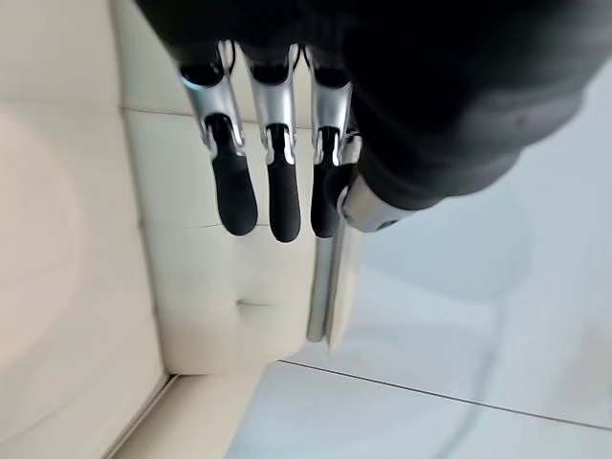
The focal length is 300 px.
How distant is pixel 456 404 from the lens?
110.9 centimetres

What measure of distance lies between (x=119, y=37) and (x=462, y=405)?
1452 millimetres

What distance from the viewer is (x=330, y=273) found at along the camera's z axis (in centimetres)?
84.5

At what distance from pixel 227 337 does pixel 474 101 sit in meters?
0.87

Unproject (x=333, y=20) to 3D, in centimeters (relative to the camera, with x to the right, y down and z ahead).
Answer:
(0.4, -4.8, 6.3)

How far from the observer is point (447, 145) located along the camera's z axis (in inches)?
2.45

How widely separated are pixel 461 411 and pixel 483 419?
0.292 ft

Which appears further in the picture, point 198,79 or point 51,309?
point 51,309

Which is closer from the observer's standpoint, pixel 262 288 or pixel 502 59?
pixel 502 59

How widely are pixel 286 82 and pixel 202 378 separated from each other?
35.63 inches

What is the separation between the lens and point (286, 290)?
0.83m

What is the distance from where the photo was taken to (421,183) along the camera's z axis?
72mm

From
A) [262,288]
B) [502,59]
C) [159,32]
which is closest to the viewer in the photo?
[502,59]

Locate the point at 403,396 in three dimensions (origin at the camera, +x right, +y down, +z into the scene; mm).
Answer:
(336, 558, 1119)

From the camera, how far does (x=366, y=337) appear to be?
1057mm

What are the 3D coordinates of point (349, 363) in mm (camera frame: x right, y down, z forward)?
(135, 431, 1101)

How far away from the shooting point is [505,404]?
109.9 centimetres

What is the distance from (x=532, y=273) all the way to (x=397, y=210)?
1076 mm

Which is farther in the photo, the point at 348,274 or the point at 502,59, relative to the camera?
the point at 348,274

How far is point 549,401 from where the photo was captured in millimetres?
1081

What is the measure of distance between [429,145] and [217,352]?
35.17 inches

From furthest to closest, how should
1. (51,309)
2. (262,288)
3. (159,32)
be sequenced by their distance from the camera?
(262,288)
(51,309)
(159,32)

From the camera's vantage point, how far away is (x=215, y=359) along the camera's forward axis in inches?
33.46
